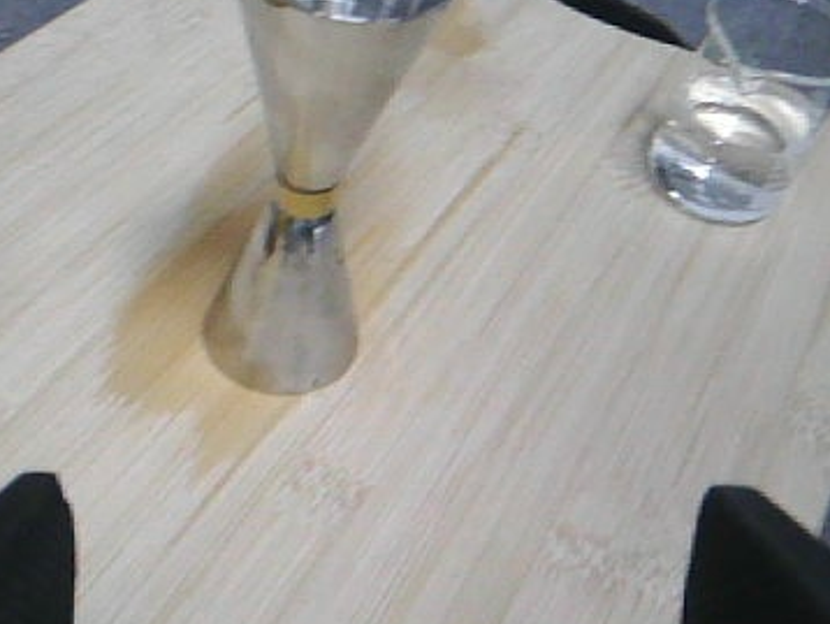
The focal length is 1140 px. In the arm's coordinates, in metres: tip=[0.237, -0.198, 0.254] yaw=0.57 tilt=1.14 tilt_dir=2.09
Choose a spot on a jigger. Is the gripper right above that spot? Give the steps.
Jigger: at (309, 142)
Spot straight below the gripper: below the picture
Error right in the picture: about -0.009 m
Error up in the picture: about 0.126 m
Picture right, in the arm's axes = (cos(yaw), sin(yaw)) = (cos(0.57), sin(0.57)) = (0.842, 0.540)
Picture up, in the arm's axes = (-sin(yaw), cos(yaw)) = (-0.540, 0.842)
Move = error right * picture right + error up * picture up = -0.009 * (0.842, 0.540) + 0.126 * (-0.540, 0.842) = (-0.076, 0.101) m
New position = tip + move = (0.237, -0.198) + (-0.076, 0.101) = (0.161, -0.097) m
Distance to move = sqrt((-0.076)^2 + 0.101^2) = 0.126 m
Lined up (within 0.02 m)? 0.126 >= 0.02, so no
